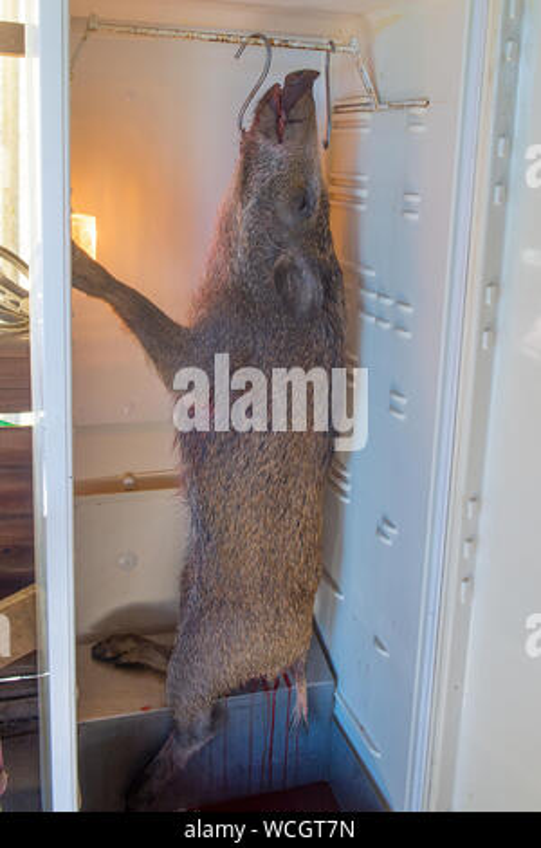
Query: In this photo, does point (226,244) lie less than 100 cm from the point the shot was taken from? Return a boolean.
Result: False
